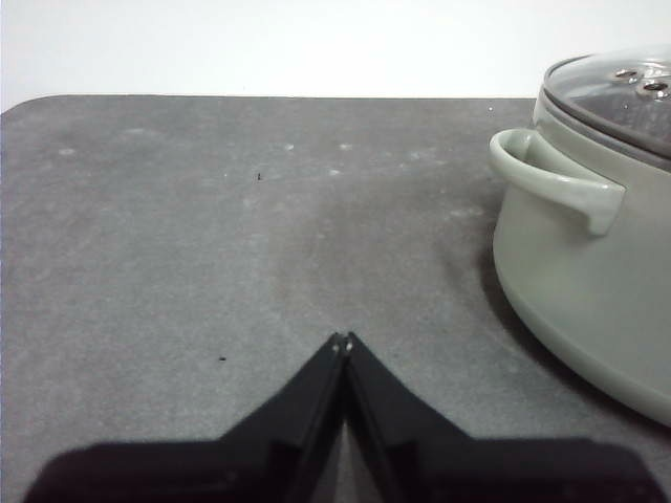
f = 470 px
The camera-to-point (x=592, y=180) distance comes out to 210 millimetres.
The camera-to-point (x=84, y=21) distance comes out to 654 millimetres.
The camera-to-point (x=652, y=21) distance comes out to 687 millimetres.
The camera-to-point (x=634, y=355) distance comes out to 217 millimetres.
